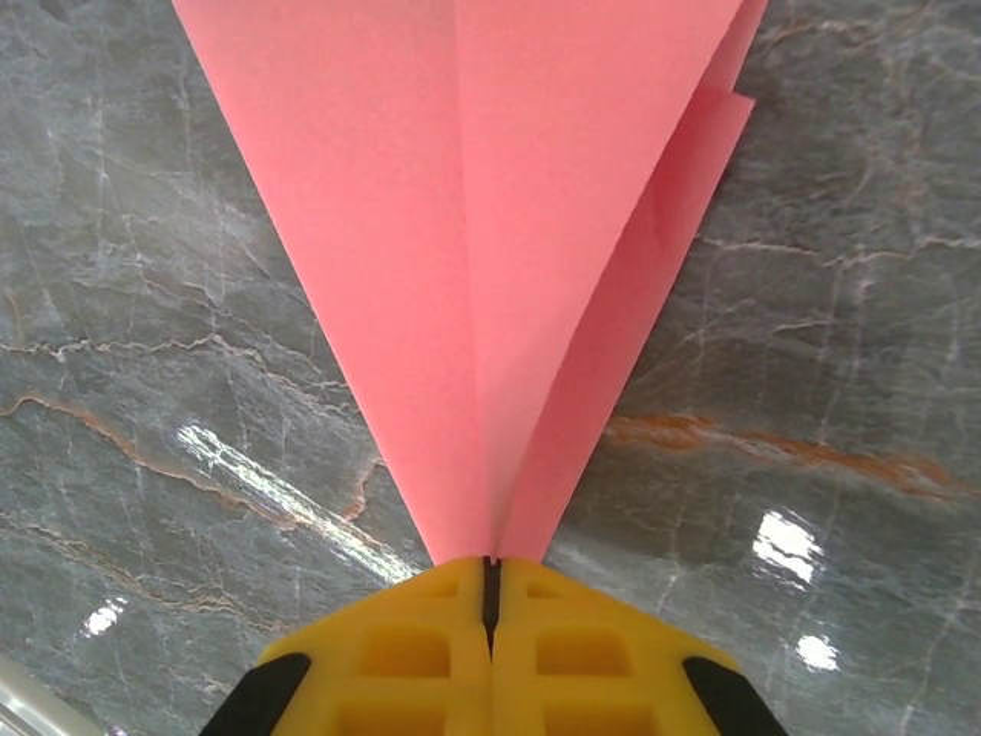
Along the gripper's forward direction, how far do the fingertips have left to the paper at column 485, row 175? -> 0.021m in the pointing direction.
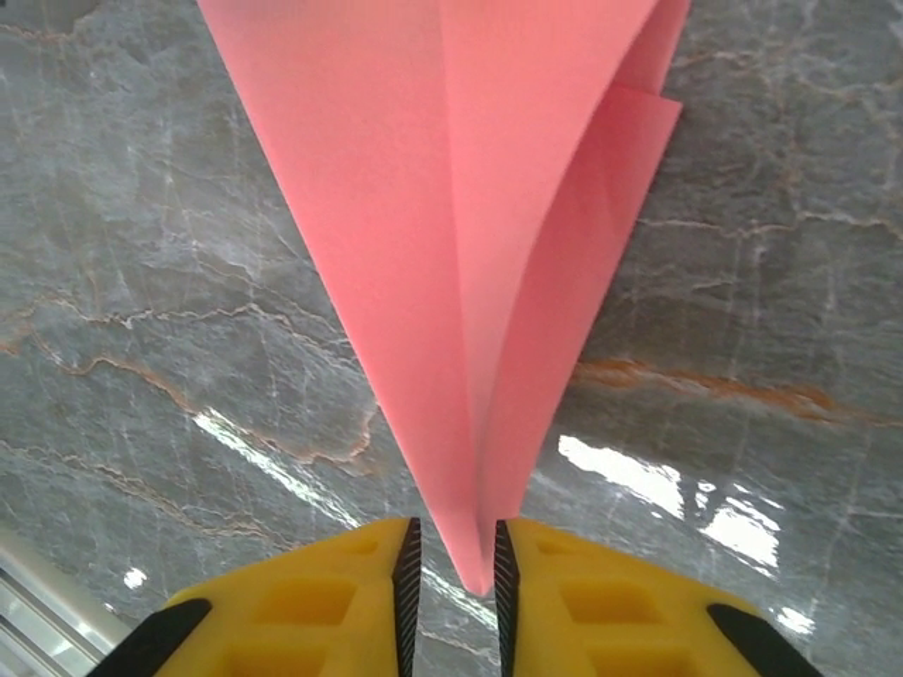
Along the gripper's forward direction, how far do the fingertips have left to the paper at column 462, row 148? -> 0.035m in the pointing direction.
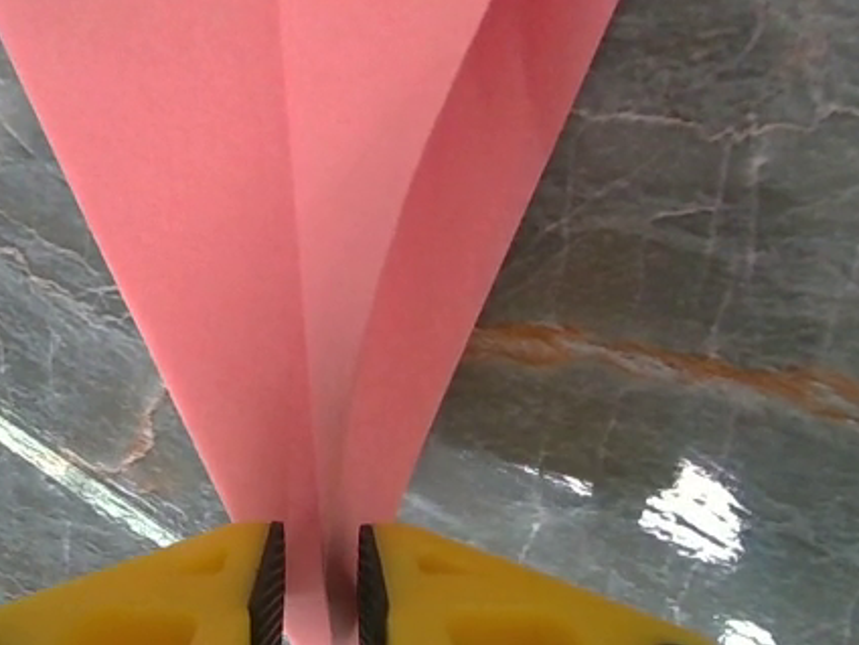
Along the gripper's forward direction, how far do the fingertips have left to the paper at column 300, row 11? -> 0.027m in the pointing direction.
